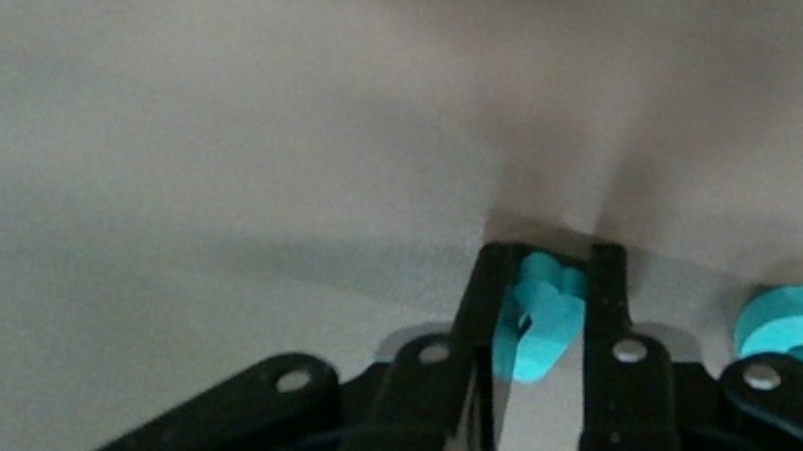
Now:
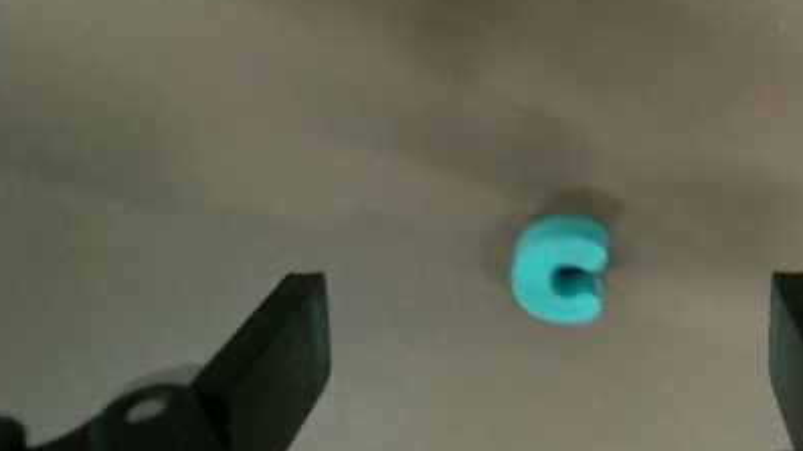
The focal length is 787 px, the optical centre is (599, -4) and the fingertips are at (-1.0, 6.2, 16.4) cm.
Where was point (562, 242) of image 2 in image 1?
[796, 320]
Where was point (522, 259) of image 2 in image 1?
[750, 341]
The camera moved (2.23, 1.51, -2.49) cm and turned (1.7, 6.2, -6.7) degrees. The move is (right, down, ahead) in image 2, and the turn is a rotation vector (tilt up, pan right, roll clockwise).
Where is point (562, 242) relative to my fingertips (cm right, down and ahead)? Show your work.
In image 1: (796, 320)
Lens distortion: small
With the camera's turn undone = (796, 320) rotated by (-1.7, -6.2, 6.7) degrees = (670, 357)
Parallax in y = 357 − 242 = 115 px
Pixels from centre = 357 − (-4) = 361 px
Depth = (focal length × move down − pixels from centre × move ahead) ÷ parallax = (787 × 1.51 − 361 × (-2.49)) ÷ 115 = (1188.37 − (-898.89)) ÷ 115 = 2087.26 ÷ 115 = 18.2 cm
Right of the camera = (x − centre x) × depth ÷ focal length = (562 − 599) × 18.2 ÷ 787 = -0.9 cm
Down from the camera = (y − centre y) × depth ÷ focal length = (242 − (-4)) × 18.2 ÷ 787 = 5.7 cm
Offset = (right, down, depth) − fingertips = (-0.9, 5.7, 18.2) − (-1.0, 6.2, 16.4) = (0.1, -0.5, 1.8) cm
Between the fingers? no
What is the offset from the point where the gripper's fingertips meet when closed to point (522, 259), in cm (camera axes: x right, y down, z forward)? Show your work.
In image 1: (750, 341)
Lens distortion: small
With the camera's turn undone = (750, 341) rotated by (-1.7, -6.2, 6.7) degrees = (622, 375)
Parallax in y = 375 − 259 = 116 px
Pixels from centre = 375 − (-4) = 379 px
Depth = (focal length × move down − pixels from centre × move ahead) ÷ parallax = (787 × 1.51 − 379 × (-2.49)) ÷ 116 = (1188.37 − (-943.71)) ÷ 116 = 2132.08 ÷ 116 = 18.4 cm
Right of the camera = (x − centre x) × depth ÷ focal length = (522 − 599) × 18.4 ÷ 787 = -1.8 cm
Down from the camera = (y − centre y) × depth ÷ focal length = (259 − (-4)) × 18.4 ÷ 787 = 6.1 cm
Offset = (right, down, depth) − fingertips = (-1.8, 6.1, 18.4) − (-1.0, 6.2, 16.4) = (-0.8, -0.1, 2.0) cm
Between the fingers? no
